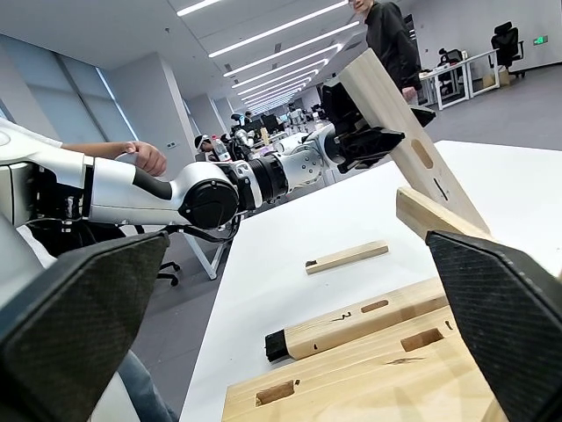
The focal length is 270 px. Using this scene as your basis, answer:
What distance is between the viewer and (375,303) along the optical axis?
294 millimetres

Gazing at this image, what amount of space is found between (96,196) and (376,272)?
0.351m

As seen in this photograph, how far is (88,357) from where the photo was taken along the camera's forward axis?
0.208 feet

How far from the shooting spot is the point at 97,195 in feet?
0.865

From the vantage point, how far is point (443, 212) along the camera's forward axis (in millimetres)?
163

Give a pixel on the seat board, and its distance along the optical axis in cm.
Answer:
(369,370), 22.1 cm

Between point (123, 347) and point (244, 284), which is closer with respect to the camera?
point (123, 347)

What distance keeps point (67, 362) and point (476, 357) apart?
0.101 metres

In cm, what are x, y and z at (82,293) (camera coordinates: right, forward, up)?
(-4.9, 6.3, -1.6)

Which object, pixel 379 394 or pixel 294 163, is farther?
pixel 294 163

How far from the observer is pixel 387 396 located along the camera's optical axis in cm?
19.8

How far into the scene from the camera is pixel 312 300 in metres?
0.375

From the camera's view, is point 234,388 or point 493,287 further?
point 234,388

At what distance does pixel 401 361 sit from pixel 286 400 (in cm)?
10.1

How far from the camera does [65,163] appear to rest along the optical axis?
251 millimetres

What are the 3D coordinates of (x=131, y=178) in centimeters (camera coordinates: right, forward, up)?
(-16.3, 27.5, 4.8)

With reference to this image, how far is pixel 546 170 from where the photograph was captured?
45.8 cm

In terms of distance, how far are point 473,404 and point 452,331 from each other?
6.2 cm
